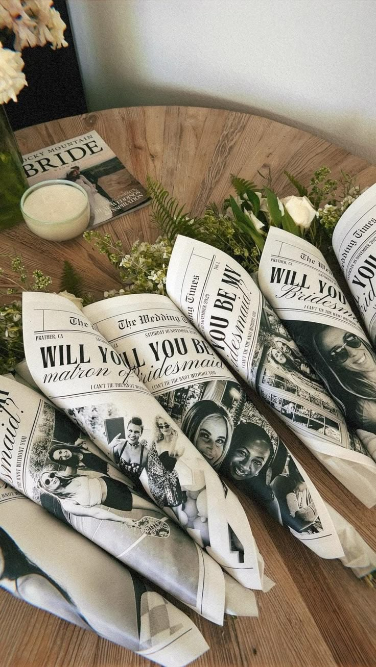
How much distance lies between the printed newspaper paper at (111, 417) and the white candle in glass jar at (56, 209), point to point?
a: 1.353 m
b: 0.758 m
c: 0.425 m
c
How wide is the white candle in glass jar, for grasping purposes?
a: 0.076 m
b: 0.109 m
b
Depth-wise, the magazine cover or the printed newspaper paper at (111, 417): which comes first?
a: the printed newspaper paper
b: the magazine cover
a
